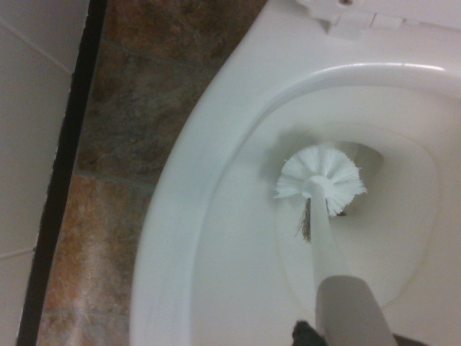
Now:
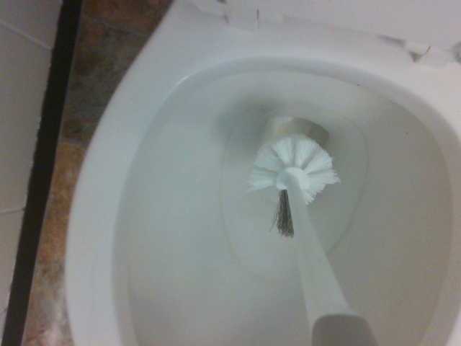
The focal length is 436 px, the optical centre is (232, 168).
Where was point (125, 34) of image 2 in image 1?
[147, 58]
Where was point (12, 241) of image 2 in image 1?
[18, 288]
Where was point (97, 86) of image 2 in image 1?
[116, 113]
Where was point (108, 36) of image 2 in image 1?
[128, 61]
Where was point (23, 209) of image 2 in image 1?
[34, 249]
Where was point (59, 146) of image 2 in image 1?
[72, 179]
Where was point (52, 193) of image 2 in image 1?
[63, 232]
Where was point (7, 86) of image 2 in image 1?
[21, 113]
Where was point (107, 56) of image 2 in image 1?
[127, 82]
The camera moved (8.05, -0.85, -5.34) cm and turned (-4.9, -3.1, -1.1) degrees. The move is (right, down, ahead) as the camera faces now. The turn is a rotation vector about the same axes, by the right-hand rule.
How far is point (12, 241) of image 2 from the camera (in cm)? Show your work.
In image 1: (18, 288)
Lens distortion: small
Without the rotation = (18, 288) rotated by (4.9, 3.1, 1.1) degrees = (48, 243)
Shift in x = 48 - 12 = 36 px
Pixels from centre = 48 - 232 = -184 px
Depth = (focal length * move right - pixels from centre * move ahead) / shift = (436 * 8.05 - (-184) * (-5.34)) / 36 = (3509.8 - 982.56) / 36 = 2527.24 / 36 = 70.2 cm
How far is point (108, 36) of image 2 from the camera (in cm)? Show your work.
In image 1: (128, 61)
Lens distortion: small
Without the rotation = (128, 61) rotated by (4.9, 3.1, 1.1) degrees = (153, 20)
Shift in x = 153 - 108 = 45 px
Pixels from centre = 153 - 232 = -79 px
Depth = (focal length * move right - pixels from centre * move ahead) / shift = (436 * 8.05 - (-79) * (-5.34)) / 45 = (3509.8 - 421.86) / 45 = 3087.94 / 45 = 68.6 cm
